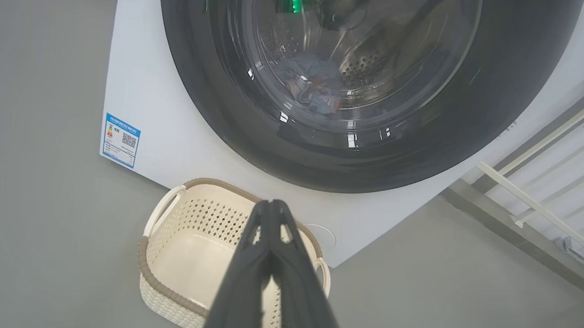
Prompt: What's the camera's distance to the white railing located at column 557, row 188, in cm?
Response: 138.3 centimetres.

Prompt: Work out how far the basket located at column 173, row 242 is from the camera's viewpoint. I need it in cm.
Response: 48.3 centimetres.

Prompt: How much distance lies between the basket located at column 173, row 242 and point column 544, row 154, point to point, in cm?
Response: 164.9 centimetres.

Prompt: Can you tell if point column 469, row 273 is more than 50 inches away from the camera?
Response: No.

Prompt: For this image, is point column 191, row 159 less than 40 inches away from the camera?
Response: Yes.

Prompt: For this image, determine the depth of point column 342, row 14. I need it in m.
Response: 0.345 metres.

